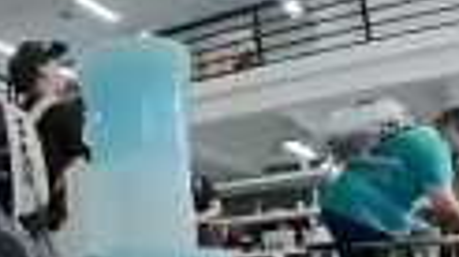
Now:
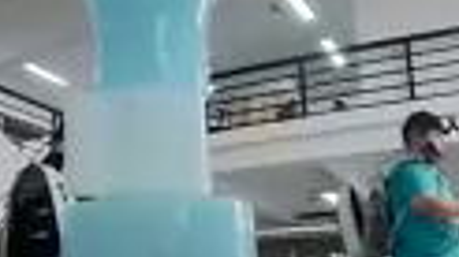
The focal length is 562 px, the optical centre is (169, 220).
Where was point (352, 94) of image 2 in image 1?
[308, 41]
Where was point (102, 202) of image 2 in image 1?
moved
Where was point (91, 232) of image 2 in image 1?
moved
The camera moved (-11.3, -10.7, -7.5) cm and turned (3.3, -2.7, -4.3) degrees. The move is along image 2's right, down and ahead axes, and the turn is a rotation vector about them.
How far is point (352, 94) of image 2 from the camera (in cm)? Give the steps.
In image 1: (308, 41)
Lens distortion: too large to triangulate
Depth ≈ 607.0 cm
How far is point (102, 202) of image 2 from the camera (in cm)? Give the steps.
In image 1: it moved, so can't triangulate
Depth ≈ 7.4 cm
